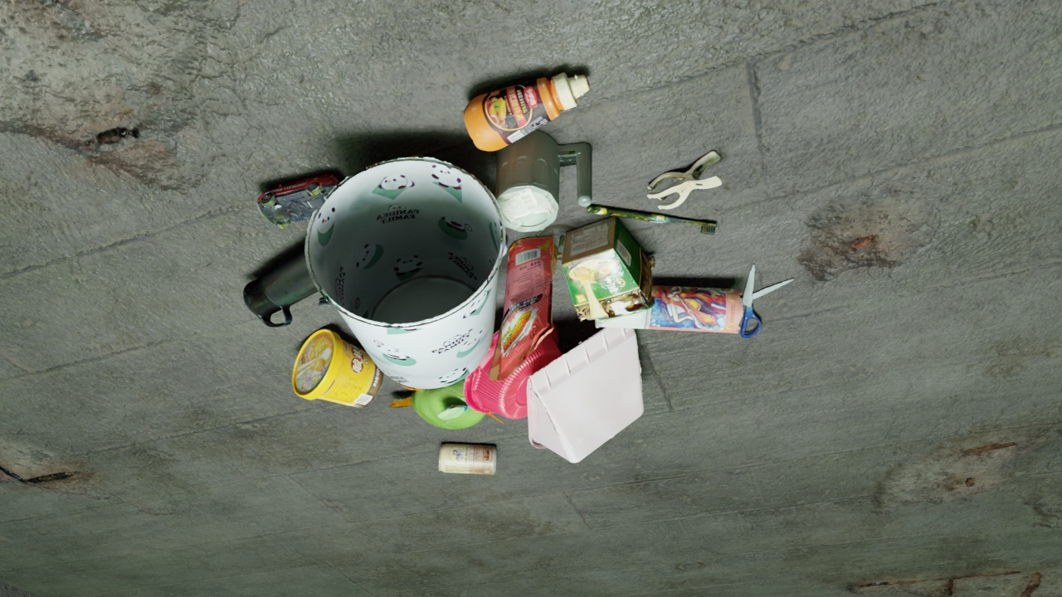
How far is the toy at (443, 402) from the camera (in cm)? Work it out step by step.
Edge pixels: (392, 393), (485, 416)
True size across the line of sight ≈ 17.0 cm
Apparent size = sqrt((485 - 392)^2 + (416 - 393)^2) = 96 px
Focal length ≈ 760 px
Distance = focal length * true size / apparent size = 760 * 17.0 / 96 = 134.6 cm
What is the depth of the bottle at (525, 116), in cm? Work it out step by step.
Edge pixels: (465, 125), (589, 89)
True size across the line of sight ≈ 15.2 cm
Apparent size = sqrt((589 - 465)^2 + (125 - 89)^2) = 129 px
Distance = focal length * true size / apparent size = 760 * 15.2 / 129 = 89.6 cm
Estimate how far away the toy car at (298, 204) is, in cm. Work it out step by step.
Edge pixels: (259, 210), (340, 181)
True size across the line of sight ≈ 11.5 cm
Apparent size = sqrt((340 - 259)^2 + (210 - 181)^2) = 86 px
Distance = focal length * true size / apparent size = 760 * 11.5 / 86 = 101.6 cm
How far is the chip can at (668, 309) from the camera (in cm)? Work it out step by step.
Edge pixels: (596, 320), (740, 327)
True size across the line of sight ≈ 21.9 cm
Apparent size = sqrt((740 - 596)^2 + (327 - 320)^2) = 144 px
Distance = focal length * true size / apparent size = 760 * 21.9 / 144 = 115.6 cm
